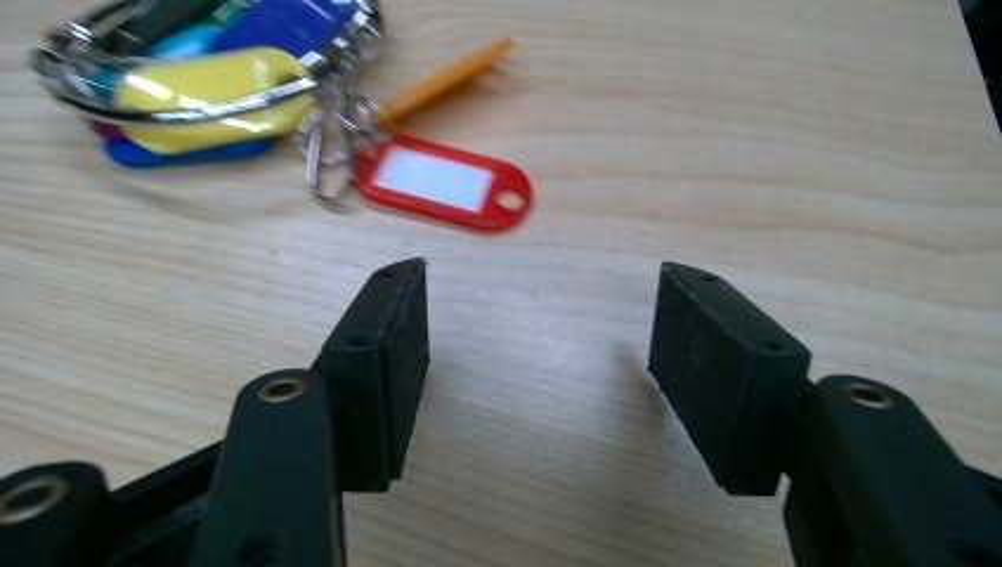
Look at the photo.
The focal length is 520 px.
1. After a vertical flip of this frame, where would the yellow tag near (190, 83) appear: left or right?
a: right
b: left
b
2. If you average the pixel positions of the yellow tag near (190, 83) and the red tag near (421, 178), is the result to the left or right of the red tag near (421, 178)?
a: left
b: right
a
